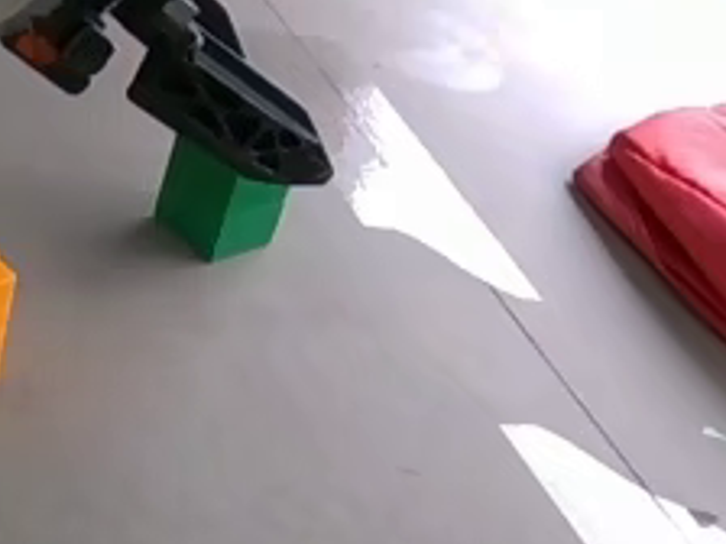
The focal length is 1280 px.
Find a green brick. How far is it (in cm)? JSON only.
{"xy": [222, 212], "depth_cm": 42.2}
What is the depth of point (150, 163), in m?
0.474
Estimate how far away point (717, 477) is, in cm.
42.4
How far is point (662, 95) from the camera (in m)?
0.671
